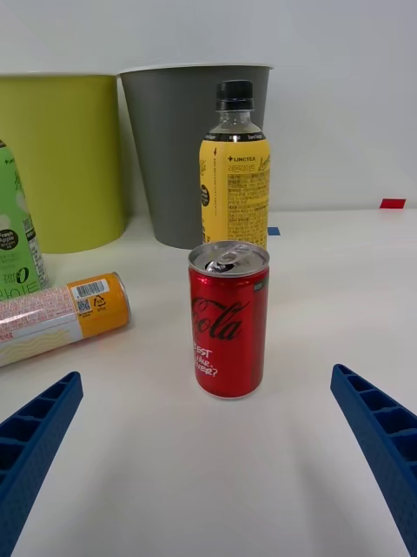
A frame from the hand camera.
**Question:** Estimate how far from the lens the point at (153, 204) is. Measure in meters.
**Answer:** 0.491m from the camera.

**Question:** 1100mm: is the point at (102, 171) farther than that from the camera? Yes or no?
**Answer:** No.

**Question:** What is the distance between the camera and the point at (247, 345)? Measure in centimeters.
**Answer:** Approximately 22.3cm.

